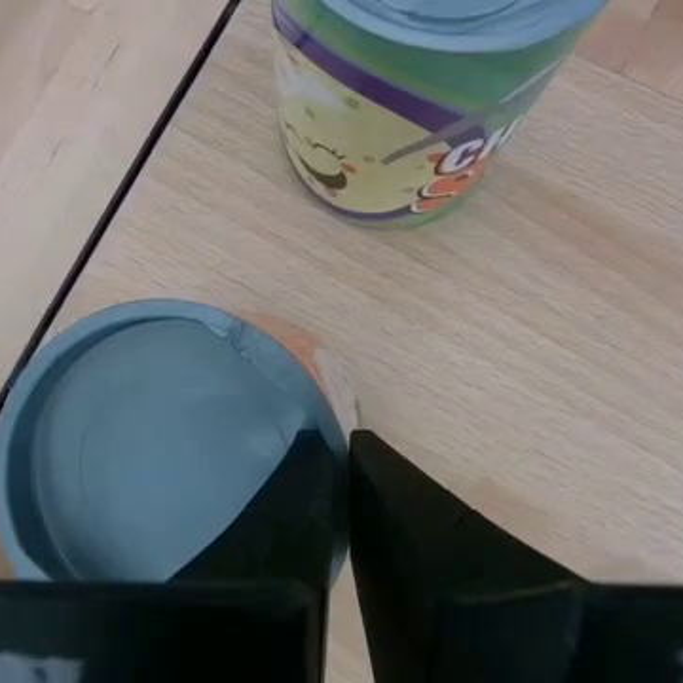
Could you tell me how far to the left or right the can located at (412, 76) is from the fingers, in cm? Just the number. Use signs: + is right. 1.2
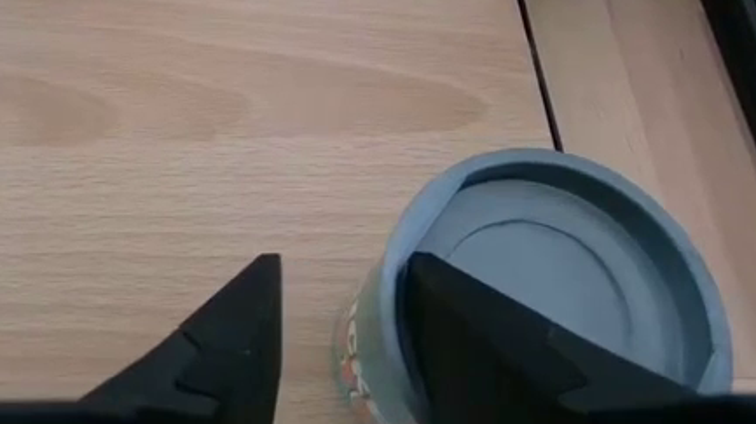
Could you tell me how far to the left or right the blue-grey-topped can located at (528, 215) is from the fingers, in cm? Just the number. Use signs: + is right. 3.6
